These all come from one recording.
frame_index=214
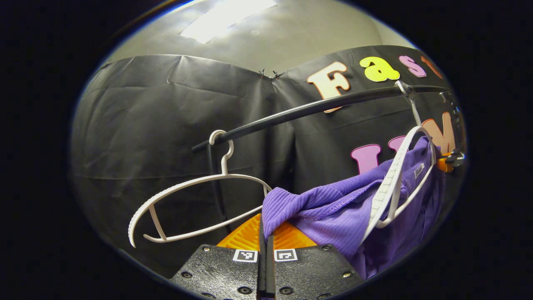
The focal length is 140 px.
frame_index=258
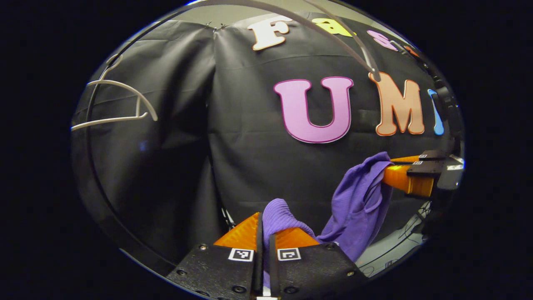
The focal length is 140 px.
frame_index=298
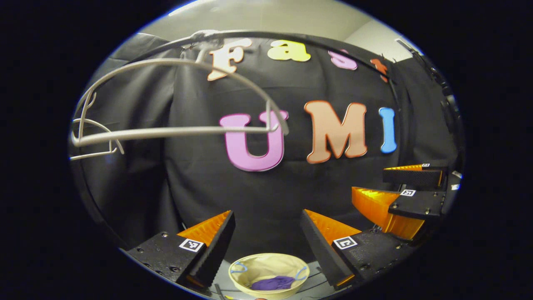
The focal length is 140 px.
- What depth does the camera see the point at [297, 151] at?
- Approx. 0.522 m
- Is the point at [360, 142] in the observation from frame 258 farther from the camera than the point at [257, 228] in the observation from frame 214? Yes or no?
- Yes
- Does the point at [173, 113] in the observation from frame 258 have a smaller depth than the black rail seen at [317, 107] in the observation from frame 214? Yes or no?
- No
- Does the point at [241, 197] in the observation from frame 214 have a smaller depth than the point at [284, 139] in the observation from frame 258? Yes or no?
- Yes
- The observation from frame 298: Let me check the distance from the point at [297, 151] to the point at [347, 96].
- Approx. 0.400 m
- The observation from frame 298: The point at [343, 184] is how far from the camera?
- Approx. 0.520 m
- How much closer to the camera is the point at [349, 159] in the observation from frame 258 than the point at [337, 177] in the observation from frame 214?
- 0.136 m
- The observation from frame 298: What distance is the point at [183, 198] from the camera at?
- Approx. 0.576 m
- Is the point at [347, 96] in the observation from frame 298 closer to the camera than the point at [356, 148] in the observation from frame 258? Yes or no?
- No
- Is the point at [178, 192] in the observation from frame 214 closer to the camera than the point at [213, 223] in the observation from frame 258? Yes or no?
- Yes
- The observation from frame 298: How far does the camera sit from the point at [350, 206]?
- Approx. 0.525 m
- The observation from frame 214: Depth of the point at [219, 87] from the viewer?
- Approx. 0.524 m
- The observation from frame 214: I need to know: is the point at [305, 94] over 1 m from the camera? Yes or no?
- No
